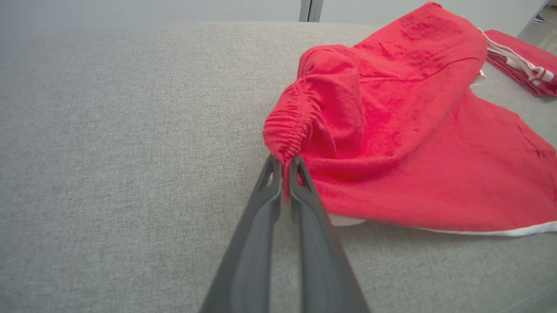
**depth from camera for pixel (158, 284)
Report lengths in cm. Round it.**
12 cm.

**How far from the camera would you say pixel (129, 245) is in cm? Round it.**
13 cm.

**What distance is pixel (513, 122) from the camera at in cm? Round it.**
22 cm.

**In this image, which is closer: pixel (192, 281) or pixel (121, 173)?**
Pixel (192, 281).

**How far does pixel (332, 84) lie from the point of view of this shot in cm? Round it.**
13 cm.

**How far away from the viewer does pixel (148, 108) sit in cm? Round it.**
20 cm.

